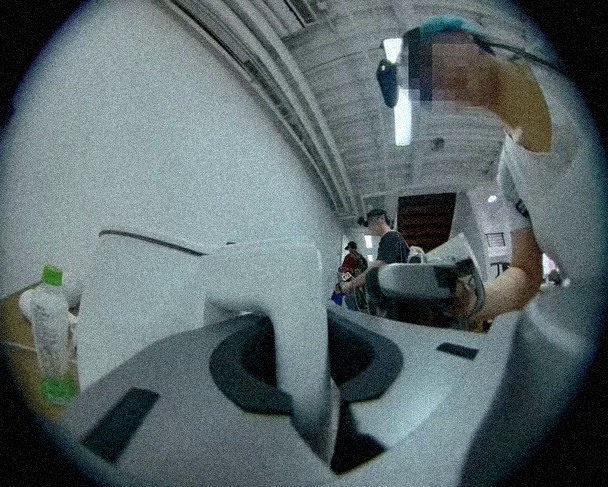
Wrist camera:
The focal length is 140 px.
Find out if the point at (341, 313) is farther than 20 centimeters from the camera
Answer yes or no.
No.

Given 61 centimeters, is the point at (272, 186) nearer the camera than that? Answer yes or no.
No.

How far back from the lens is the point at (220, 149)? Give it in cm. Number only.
79.4

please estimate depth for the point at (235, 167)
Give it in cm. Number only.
91.3

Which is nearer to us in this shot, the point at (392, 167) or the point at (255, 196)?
point at (255, 196)

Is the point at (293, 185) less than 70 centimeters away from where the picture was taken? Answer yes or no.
No.

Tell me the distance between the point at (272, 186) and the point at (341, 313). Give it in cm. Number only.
134.9

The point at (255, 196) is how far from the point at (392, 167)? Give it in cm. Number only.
216.5

